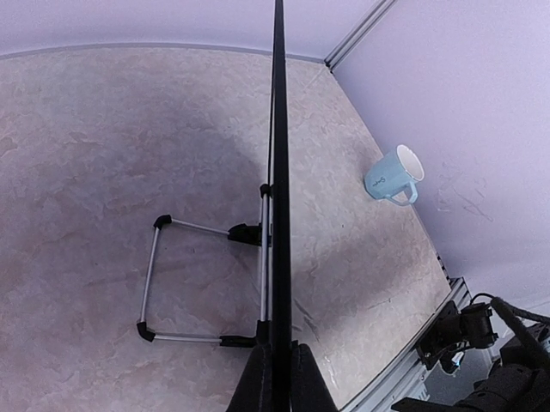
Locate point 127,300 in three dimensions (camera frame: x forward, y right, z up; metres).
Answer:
(0.307, -0.169, -0.108)

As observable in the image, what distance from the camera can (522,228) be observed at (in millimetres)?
554

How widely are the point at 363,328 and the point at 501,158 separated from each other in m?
0.504

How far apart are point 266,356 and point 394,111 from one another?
81.5cm

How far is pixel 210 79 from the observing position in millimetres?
537

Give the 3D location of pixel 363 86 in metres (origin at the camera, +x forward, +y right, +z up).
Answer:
(0.816, 0.257, 0.352)

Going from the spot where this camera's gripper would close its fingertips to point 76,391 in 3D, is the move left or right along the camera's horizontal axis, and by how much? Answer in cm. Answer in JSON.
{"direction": "left", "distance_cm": 21.2}

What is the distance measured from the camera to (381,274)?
53.8 centimetres

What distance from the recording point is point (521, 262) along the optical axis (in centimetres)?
56.4

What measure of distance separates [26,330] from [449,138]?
877mm

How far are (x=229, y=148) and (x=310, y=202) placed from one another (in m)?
0.167

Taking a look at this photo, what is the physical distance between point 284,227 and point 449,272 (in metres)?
0.804

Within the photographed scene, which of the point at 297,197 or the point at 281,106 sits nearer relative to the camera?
the point at 281,106

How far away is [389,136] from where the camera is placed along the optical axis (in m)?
0.794

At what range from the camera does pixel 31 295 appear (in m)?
0.248

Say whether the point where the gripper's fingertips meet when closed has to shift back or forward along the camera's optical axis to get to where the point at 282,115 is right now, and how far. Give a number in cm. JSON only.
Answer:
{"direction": "forward", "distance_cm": 4.1}

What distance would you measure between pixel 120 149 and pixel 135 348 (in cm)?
26.2

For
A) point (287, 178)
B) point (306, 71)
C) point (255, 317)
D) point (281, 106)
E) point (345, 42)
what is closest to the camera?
point (287, 178)

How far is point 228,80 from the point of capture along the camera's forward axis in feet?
1.839

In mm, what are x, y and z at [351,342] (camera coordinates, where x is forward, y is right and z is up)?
(436, 120, -215)

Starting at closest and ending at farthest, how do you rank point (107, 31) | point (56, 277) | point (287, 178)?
point (287, 178)
point (56, 277)
point (107, 31)

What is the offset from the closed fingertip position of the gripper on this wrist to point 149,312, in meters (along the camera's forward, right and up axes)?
(0.221, -0.147, -0.071)

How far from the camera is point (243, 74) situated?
594mm

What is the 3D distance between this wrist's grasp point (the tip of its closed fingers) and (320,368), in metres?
0.352

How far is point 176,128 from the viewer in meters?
0.448

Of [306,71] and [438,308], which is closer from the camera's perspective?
[438,308]

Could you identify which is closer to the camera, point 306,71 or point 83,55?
point 83,55
